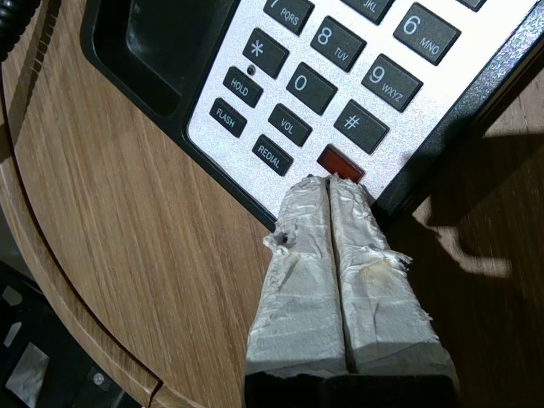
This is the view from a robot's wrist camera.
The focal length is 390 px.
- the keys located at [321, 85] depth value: 11.3 cm
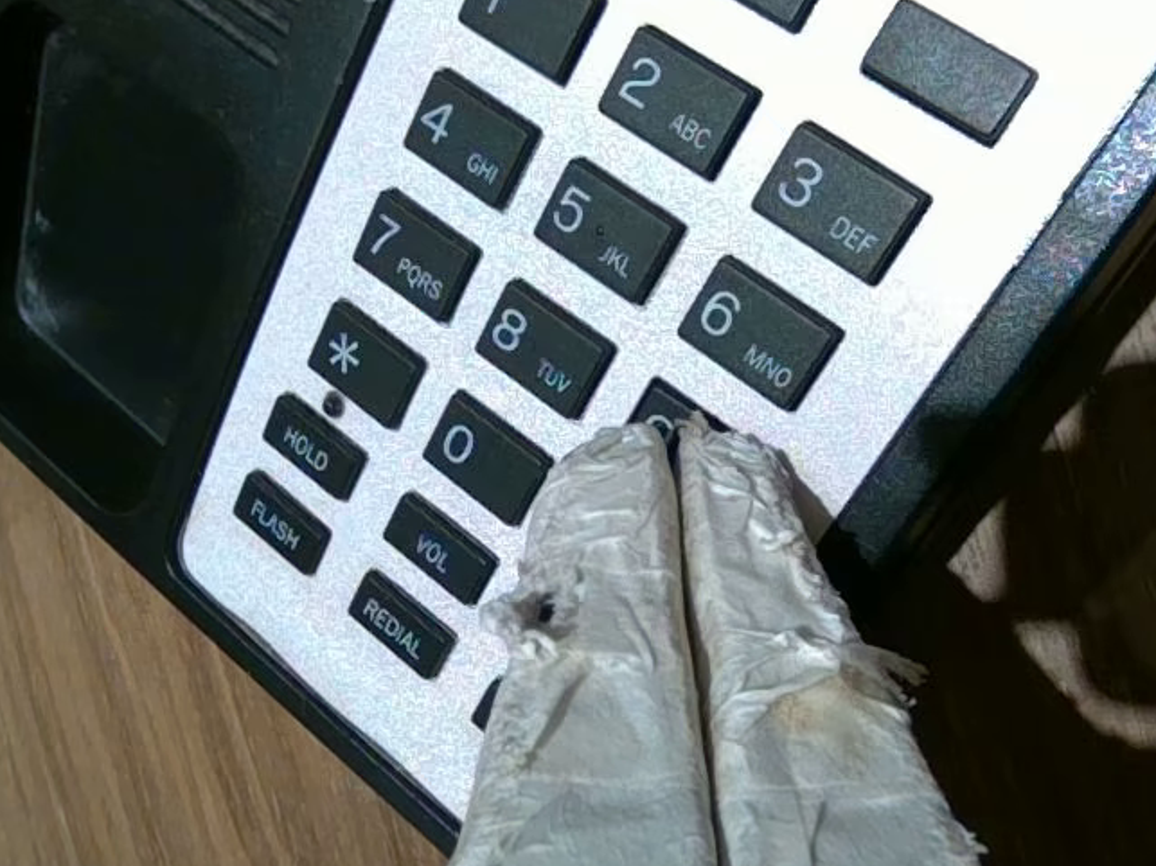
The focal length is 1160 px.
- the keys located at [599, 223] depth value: 12.0 cm
